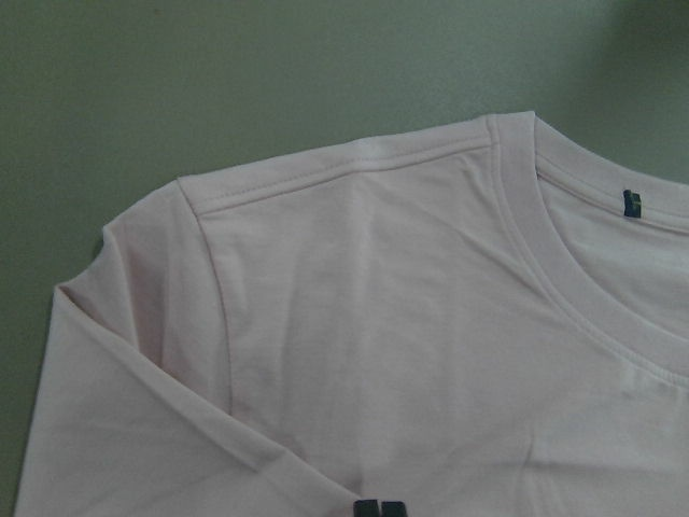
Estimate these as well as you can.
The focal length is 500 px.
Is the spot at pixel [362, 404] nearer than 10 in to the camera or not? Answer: yes
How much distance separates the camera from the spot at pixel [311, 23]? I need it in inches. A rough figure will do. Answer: around 9 in
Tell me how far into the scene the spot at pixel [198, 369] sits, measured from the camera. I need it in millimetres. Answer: around 173 mm
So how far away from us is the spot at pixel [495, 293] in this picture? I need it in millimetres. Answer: around 201 mm
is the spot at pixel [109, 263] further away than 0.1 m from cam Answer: yes
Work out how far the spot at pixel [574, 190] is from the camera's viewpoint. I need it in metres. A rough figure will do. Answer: around 0.22 m
